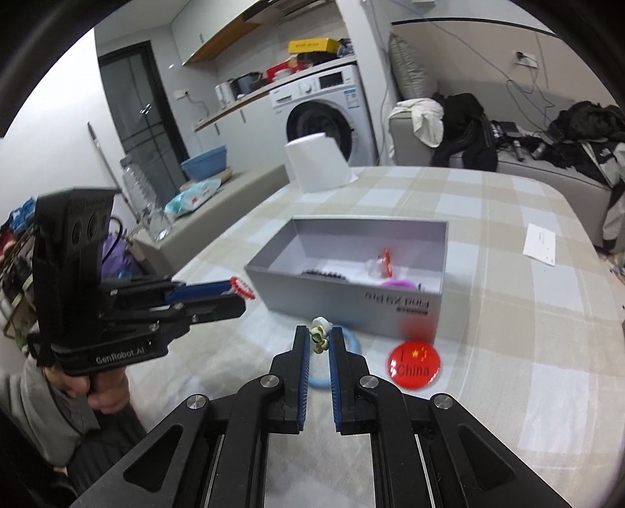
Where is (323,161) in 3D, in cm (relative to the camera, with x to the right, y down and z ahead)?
(0.7, -23.6, 47.9)

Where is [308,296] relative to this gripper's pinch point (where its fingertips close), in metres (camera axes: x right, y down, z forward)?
(-0.012, -0.014, 0.082)

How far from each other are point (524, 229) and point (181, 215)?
28.72 inches

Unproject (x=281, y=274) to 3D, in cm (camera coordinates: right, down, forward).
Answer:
(-3.3, 0.3, 20.8)

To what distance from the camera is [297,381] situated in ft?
0.26

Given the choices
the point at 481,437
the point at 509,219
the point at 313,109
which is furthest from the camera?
the point at 313,109

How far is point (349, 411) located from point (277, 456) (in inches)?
4.88

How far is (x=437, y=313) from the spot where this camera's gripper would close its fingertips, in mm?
84

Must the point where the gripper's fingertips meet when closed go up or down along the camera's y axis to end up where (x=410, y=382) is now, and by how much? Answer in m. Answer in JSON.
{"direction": "down", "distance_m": 0.047}

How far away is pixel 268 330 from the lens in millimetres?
244

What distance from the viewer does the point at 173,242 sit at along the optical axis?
43.9 centimetres

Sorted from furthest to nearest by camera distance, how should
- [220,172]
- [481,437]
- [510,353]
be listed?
[220,172], [510,353], [481,437]

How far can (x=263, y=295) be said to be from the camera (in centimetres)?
25.1

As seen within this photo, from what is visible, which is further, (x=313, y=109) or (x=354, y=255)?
(x=313, y=109)

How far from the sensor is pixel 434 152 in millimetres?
826

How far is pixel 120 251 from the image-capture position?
3.002ft

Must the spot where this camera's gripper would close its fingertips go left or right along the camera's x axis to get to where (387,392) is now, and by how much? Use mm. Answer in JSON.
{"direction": "right", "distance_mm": 21}

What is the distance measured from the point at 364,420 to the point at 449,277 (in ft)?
0.70

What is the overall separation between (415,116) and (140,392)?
1.13 m

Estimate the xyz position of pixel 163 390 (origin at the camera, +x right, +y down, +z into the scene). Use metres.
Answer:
(-0.176, 0.134, 0.203)

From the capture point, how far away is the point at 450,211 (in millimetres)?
326

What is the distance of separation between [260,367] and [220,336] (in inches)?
2.93

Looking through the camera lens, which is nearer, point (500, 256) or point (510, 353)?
point (510, 353)

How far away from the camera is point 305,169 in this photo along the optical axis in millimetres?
489

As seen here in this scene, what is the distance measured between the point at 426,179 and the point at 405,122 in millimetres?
574

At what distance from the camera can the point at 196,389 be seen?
0.20 meters

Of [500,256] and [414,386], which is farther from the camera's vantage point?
[500,256]
